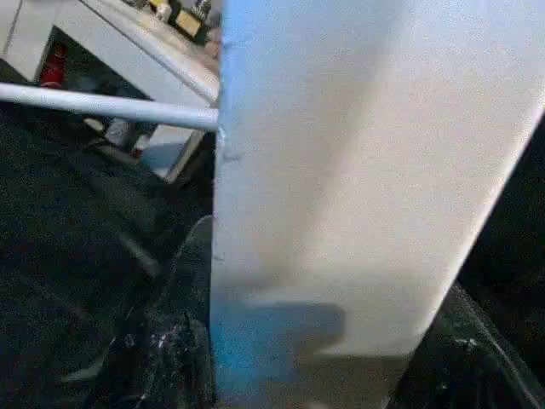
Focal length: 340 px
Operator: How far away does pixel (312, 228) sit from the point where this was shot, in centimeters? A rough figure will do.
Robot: It's about 6 cm away.
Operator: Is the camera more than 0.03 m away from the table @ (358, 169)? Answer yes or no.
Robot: yes
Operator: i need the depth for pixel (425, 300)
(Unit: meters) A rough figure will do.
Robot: 0.06 m.
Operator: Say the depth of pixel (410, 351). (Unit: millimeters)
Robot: It's about 70 mm away.
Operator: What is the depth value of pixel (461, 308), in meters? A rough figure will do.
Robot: About 0.07 m.
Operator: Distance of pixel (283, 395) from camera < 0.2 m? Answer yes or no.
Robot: yes
